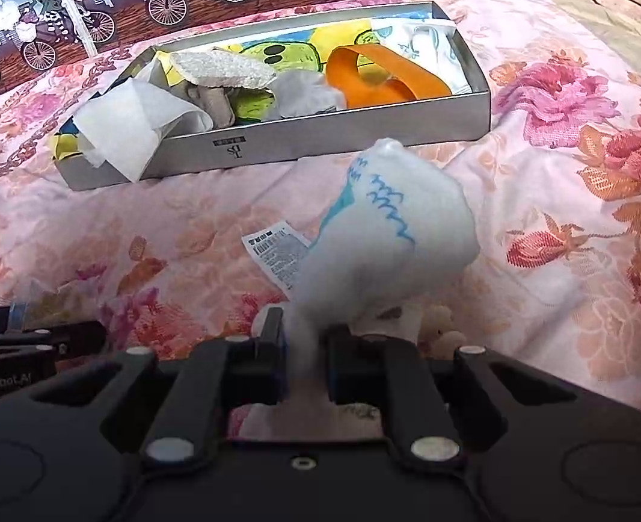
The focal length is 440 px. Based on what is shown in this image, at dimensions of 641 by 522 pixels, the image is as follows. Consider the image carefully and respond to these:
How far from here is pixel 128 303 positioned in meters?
0.249

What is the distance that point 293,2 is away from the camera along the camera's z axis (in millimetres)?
1020

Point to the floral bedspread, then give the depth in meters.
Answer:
[579, 209], 0.225 meters

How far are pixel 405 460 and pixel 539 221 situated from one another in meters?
0.210

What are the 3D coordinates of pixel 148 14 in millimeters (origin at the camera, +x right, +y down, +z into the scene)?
(-442, -625, 967)

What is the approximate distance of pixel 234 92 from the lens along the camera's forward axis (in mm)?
368

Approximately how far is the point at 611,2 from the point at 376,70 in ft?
1.594

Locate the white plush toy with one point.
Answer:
(386, 234)

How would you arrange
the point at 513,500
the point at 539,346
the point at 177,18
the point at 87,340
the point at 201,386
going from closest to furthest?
the point at 513,500
the point at 201,386
the point at 539,346
the point at 87,340
the point at 177,18

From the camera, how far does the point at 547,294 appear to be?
0.646 feet

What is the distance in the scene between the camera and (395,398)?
73 millimetres

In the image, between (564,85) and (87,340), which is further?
(564,85)

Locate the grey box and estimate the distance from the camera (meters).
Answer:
[284,144], 0.304 meters

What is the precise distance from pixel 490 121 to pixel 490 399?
263 millimetres

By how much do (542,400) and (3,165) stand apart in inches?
23.02

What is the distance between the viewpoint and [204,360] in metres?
0.085

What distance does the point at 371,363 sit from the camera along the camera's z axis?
3.77 inches

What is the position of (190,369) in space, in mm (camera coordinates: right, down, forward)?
(-24, 21, 81)

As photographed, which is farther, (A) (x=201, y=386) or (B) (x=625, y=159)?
(B) (x=625, y=159)

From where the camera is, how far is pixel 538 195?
0.796 ft
